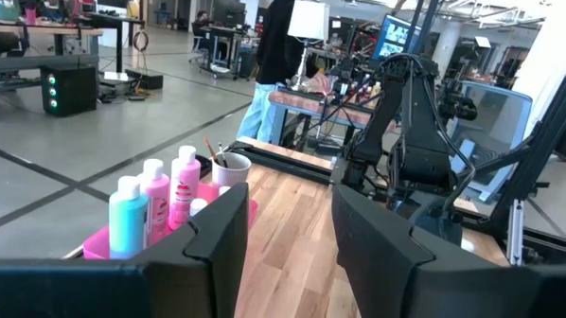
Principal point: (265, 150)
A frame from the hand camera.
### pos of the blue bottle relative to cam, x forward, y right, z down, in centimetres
(40.4, -18.2, 6.6)

